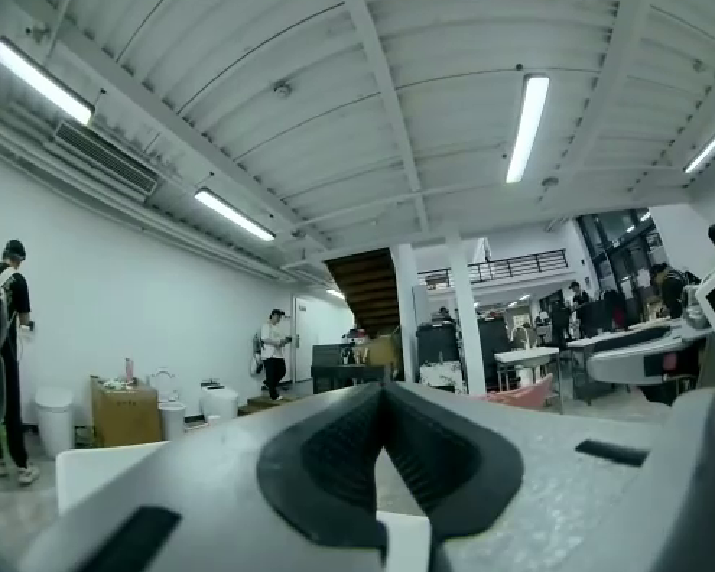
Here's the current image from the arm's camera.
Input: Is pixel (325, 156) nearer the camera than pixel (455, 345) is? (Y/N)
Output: Y
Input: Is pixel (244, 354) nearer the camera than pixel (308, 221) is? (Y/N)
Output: N
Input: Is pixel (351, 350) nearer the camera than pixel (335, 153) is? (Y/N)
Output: N
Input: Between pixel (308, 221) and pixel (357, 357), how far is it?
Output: 6.6 feet
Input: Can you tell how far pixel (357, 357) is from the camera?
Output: 10.1 feet
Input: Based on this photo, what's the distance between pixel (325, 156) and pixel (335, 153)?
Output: 0.4 feet
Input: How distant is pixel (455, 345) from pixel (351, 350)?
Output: 5.0 feet
